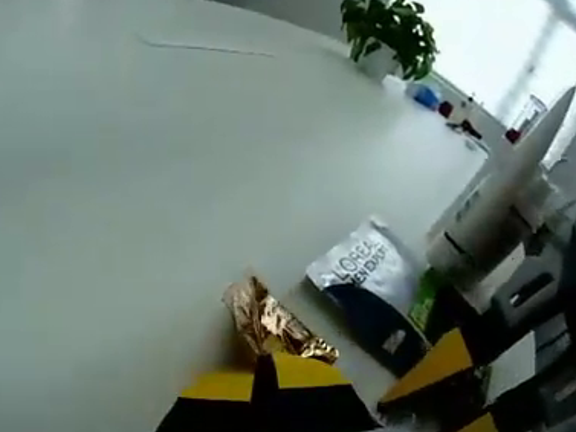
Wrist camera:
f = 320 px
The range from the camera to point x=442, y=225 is 28cm.
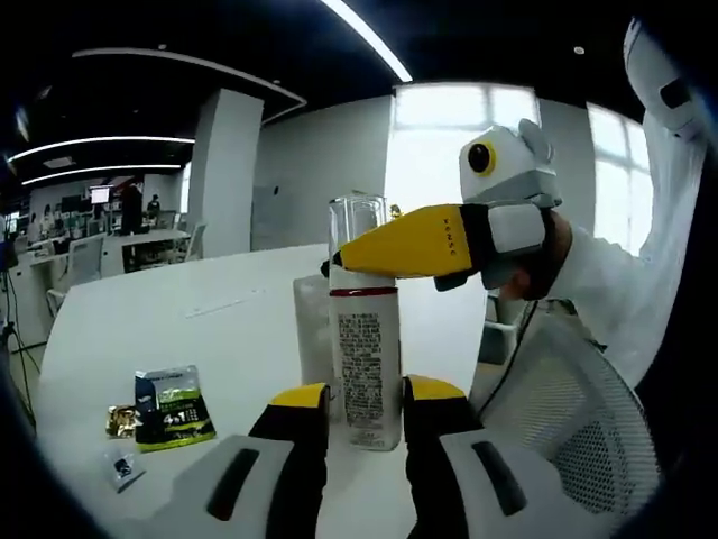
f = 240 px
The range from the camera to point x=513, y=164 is 13cm.
